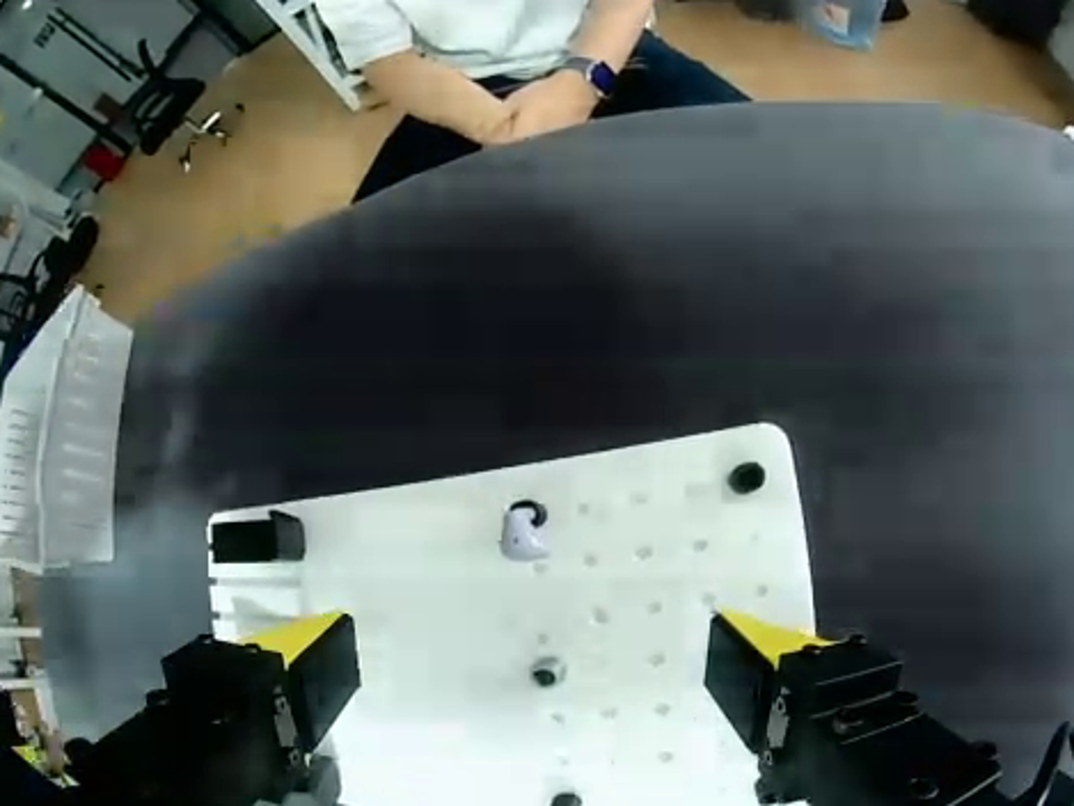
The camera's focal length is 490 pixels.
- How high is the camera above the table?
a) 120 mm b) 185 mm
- b
